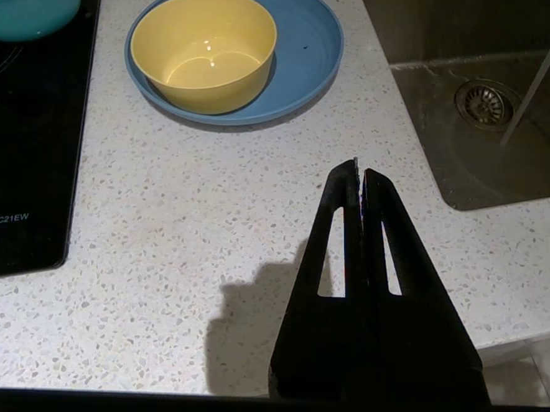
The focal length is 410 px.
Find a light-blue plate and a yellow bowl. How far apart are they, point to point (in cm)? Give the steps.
Light-blue plate: pixel (308, 49), depth ≈ 38.2 cm
Yellow bowl: pixel (204, 40), depth ≈ 37.4 cm
Offset across the image ≈ 9.7 cm
Depth offset = 38.2 − 37.4 = 0.8 cm
Distance = √(offset across the image² + depth offset²) = √(9.7² + 0.8²) = 9.7 cm
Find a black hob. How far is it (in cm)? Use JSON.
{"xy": [2, 89], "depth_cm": 35.2}
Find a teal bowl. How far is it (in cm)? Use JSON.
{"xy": [15, 0], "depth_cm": 33.6}
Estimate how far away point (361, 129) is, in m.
0.345
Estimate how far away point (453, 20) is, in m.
0.646
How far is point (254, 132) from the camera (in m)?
0.340
